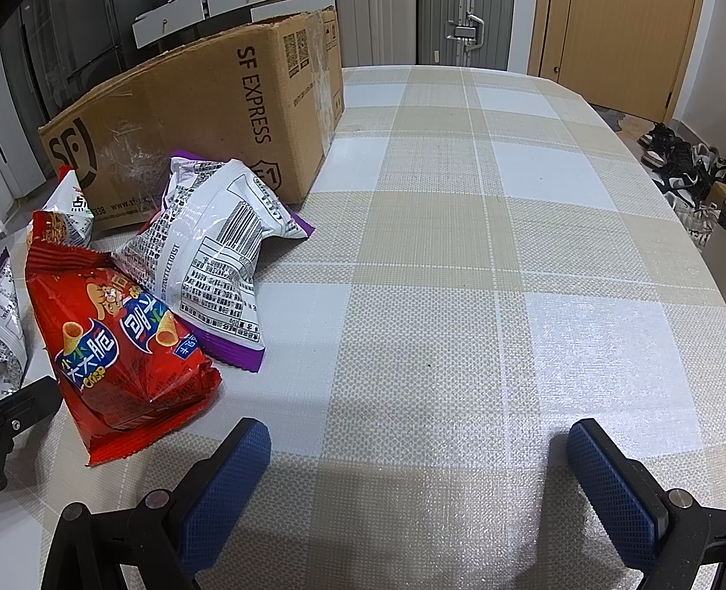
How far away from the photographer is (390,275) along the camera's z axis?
0.563 ft

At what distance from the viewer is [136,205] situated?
8.51 inches

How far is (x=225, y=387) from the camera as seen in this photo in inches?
5.65

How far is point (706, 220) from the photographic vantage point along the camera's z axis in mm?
746

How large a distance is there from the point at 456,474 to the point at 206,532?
8.4 cm

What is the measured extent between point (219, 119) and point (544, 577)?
250 millimetres

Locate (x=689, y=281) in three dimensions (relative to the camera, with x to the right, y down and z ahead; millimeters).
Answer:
(190, -13, 146)

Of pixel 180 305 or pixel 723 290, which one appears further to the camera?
pixel 723 290

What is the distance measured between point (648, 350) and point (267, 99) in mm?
224

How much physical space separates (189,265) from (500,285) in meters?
0.139

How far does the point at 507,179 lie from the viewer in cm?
21.7

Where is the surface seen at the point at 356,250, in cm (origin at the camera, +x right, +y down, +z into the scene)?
(-0.4, -2.3, 18.7)

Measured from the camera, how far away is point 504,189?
20.9 centimetres

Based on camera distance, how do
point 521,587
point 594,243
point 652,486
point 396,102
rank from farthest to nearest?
point 396,102, point 594,243, point 521,587, point 652,486

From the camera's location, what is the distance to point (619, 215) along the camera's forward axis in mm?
186

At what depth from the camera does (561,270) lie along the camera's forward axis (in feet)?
0.529

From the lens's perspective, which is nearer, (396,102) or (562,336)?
(562,336)

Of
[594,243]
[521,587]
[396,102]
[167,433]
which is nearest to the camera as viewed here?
[521,587]

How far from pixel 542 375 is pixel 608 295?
0.064 meters

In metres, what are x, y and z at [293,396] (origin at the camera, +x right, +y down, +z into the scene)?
(-0.029, 0.040, 0.137)

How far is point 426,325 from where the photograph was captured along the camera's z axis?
0.494 ft

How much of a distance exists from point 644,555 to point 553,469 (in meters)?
0.062

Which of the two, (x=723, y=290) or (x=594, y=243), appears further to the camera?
(x=723, y=290)
